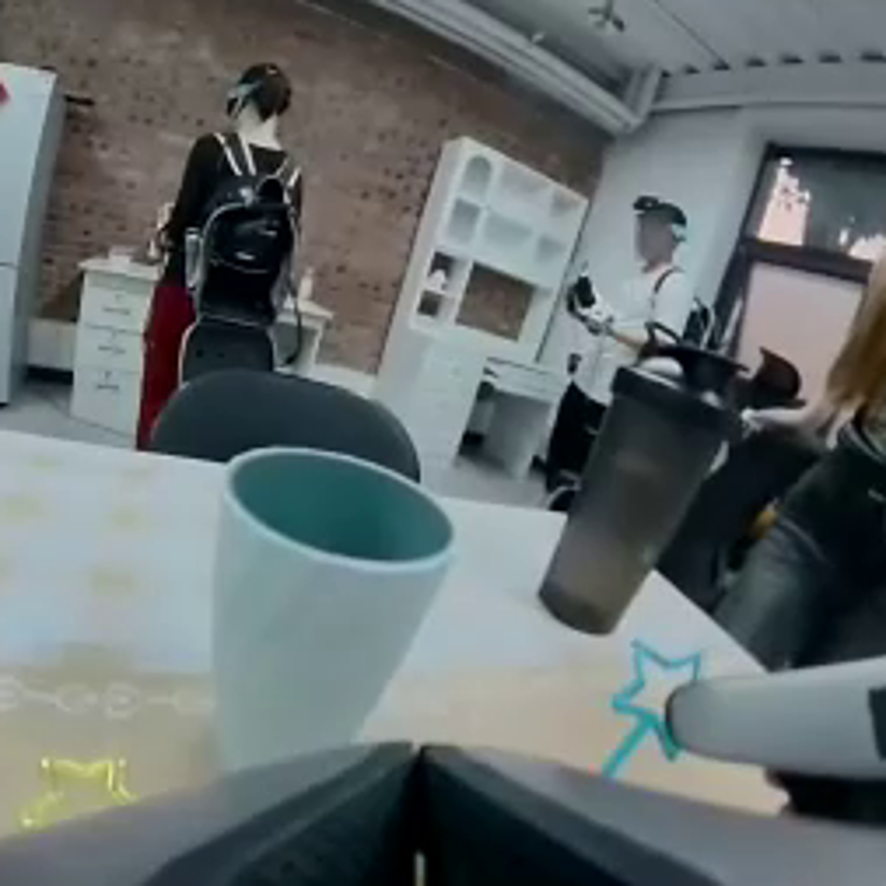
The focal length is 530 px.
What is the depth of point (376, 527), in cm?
20.5
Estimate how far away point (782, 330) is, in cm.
250.6
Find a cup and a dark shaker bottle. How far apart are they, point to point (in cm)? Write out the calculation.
Cup: pixel (327, 628), depth: about 14.5 cm
Dark shaker bottle: pixel (660, 435), depth: about 32.1 cm
Offset across the image: about 20.0 cm
Depth offset = 32.1 - 14.5 = 17.6 cm
Straight-line distance = sqrt(offset across the image^2 + depth offset^2) = sqrt(20.0^2 + 17.6^2) = 26.6 cm
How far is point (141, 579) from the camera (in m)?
0.277
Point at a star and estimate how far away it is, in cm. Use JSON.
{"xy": [646, 716], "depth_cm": 30.3}
